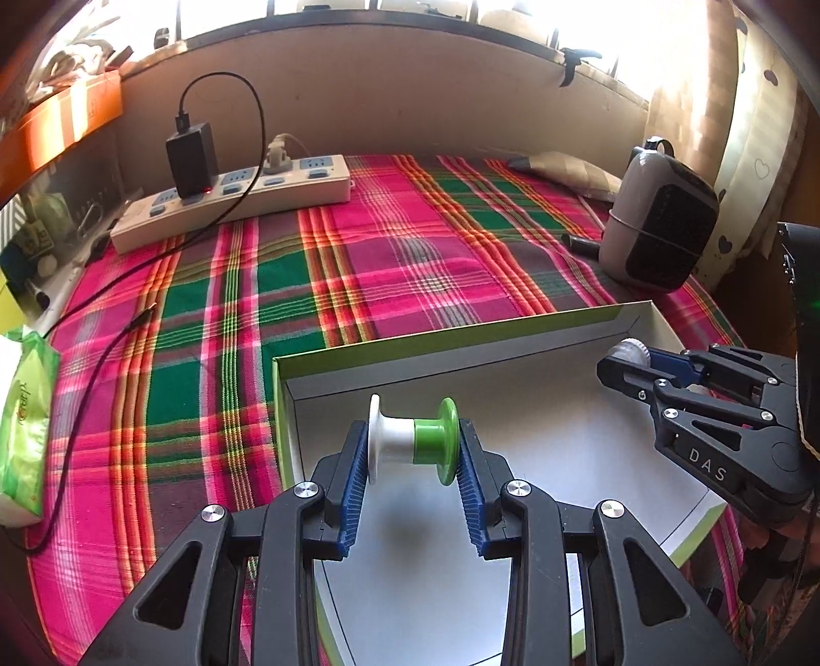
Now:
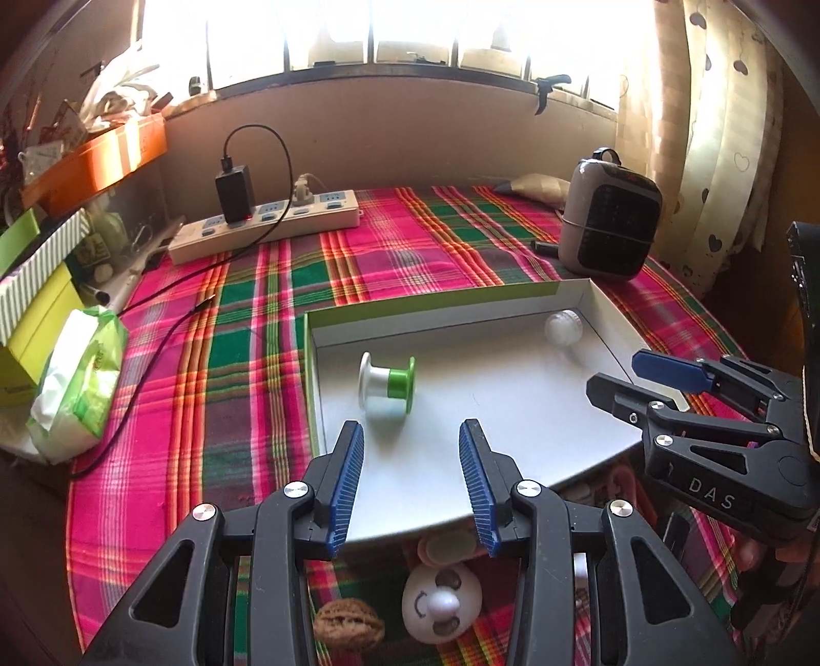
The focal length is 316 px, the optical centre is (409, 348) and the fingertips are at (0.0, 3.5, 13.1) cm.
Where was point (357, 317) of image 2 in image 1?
[355, 362]
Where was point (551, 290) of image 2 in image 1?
[608, 316]
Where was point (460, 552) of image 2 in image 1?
out of view
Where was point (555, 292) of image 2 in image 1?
[612, 318]
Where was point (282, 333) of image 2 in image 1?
[243, 371]
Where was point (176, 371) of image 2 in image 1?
[109, 423]
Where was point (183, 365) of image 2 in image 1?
[117, 415]
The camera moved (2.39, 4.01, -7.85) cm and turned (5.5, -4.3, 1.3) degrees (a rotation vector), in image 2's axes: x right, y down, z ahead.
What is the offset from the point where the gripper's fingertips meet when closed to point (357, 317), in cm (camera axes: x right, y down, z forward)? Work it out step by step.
In image 1: (355, 362)
Lens distortion: small
Without the rotation = (355, 362) rotated by (-5.5, 4.3, -1.3) degrees = (379, 393)
Shift in y = 393 - 317 = 76 px
Pixels from centre = 393 - 348 = 45 px
Depth = (focal length * move down - pixels from centre * move ahead) / shift = (316 * 4.01 - 45 * (-7.85)) / 76 = (1267.16 - (-353.25)) / 76 = 1620.41 / 76 = 21.3 cm
Right of the camera = (x - centre x) * depth / focal length = (357 - 409) * 21.3 / 316 = -3.5 cm
Down from the camera = (y - centre y) * depth / focal length = (317 - 348) * 21.3 / 316 = -2.1 cm
From the fingertips = (right, down, depth) - fingertips = (-3.5, -2.1, 21.3) - (0.0, 3.5, 13.1) = (-3.5, -5.6, 8.2) cm
Between the fingers? no
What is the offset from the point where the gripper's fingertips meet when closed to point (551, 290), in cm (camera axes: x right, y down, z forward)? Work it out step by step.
In image 1: (608, 316)
Lens distortion: too large to triangulate
Depth ~ 24.2 cm
Right of the camera ~ 11.8 cm
Down from the camera ~ -4.9 cm
From the fingertips = (right, down, depth) - fingertips = (11.8, -4.9, 24.2) - (0.0, 3.5, 13.1) = (11.8, -8.4, 11.1) cm
Between the fingers? no
